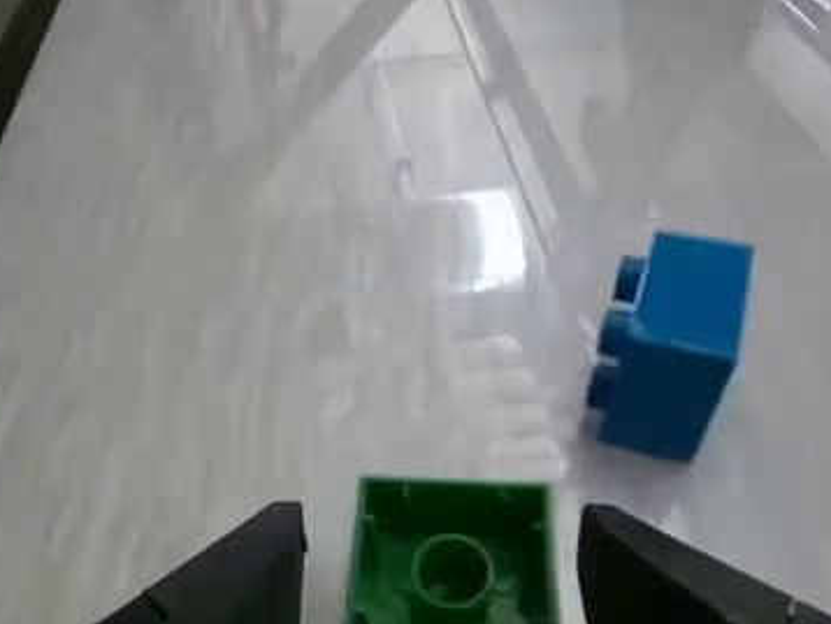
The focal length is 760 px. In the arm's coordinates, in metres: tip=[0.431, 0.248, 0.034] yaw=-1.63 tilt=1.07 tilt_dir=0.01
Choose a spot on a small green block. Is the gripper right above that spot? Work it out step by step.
Small green block: at (479, 618)
Going straight down, the gripper lands at: (448, 585)
Gap right in the picture: about 0.004 m
Gap up in the picture: about -0.006 m
Picture right, in the arm's axes = (cos(yaw), sin(yaw)) = (cos(-1.63), sin(-1.63)) = (-0.059, -0.998)
Picture up, in the arm's axes = (-sin(yaw), cos(yaw)) = (0.998, -0.059)
Move = gap right * picture right + gap up * picture up = 0.004 * (-0.059, -0.998) + (-0.006) * (0.998, -0.059) = (-0.006, -0.004) m
New position = tip + move = (0.431, 0.248) + (-0.006, -0.004) = (0.425, 0.244) m
Distance to move = sqrt((-0.006)^2 + (-0.004)^2) = 0.007 m
Lined up (within 0.02 m)? 0.007 < 0.02, so yes
